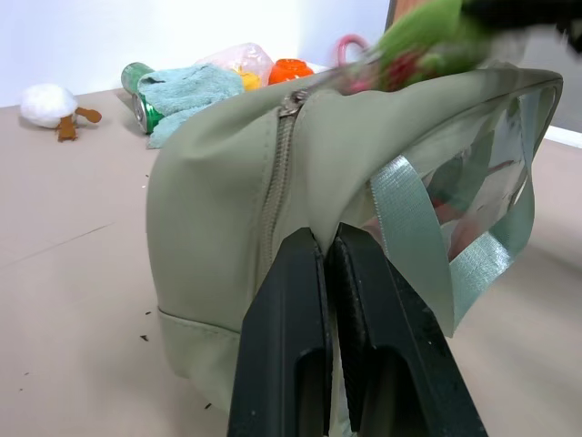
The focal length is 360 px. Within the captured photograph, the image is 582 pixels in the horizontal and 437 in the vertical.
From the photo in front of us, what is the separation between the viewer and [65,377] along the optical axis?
19.0cm

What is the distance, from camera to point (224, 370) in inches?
5.58

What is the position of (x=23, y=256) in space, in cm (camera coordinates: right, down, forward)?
(-19.8, 2.8, 26.2)

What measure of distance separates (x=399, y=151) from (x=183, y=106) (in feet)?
1.28

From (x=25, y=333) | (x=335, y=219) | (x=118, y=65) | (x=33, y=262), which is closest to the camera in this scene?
(x=335, y=219)

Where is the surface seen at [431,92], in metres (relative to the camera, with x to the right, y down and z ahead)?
(0.046, -0.042, 0.119)

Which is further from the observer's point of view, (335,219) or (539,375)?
(539,375)

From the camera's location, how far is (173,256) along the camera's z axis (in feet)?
0.43

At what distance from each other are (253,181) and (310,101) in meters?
0.03

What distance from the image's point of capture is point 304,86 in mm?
131

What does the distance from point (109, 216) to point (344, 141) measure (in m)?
0.27

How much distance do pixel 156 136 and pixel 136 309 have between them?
0.26 m

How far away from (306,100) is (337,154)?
0.091 ft

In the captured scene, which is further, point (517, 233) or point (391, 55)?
point (517, 233)

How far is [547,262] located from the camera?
0.30 m

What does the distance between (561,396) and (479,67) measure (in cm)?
18.6

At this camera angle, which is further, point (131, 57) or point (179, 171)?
point (131, 57)

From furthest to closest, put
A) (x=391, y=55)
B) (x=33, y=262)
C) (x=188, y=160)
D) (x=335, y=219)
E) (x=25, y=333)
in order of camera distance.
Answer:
(x=33, y=262) > (x=25, y=333) > (x=391, y=55) > (x=188, y=160) > (x=335, y=219)

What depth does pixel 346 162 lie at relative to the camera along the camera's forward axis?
0.330ft

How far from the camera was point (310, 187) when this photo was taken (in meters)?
0.10

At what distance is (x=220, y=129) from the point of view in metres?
0.12

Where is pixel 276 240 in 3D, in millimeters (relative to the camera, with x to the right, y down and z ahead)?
(-5, 7, 116)

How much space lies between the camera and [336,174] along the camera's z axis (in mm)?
100
